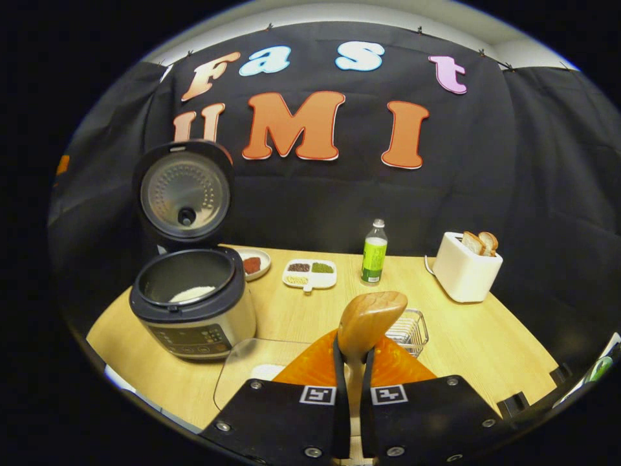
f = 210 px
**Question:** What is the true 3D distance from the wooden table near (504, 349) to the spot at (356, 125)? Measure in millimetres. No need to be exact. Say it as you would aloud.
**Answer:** eight hundred eighty millimetres

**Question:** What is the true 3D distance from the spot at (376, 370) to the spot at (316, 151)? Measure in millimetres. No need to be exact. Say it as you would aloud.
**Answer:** seven hundred forty millimetres

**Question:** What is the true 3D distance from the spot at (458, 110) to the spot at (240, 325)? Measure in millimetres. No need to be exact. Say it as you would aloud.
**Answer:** one thousand fifty-two millimetres

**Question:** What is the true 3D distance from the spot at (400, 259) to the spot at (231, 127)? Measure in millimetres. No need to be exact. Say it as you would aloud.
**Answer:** nine hundred eight millimetres

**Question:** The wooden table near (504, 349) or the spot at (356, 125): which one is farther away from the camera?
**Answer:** the spot at (356, 125)

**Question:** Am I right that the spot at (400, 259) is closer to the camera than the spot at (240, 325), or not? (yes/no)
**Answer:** no

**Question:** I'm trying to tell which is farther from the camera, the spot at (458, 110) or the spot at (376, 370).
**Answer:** the spot at (458, 110)

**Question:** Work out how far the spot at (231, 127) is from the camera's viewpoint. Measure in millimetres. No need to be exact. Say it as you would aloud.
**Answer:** six hundred ninety-six millimetres

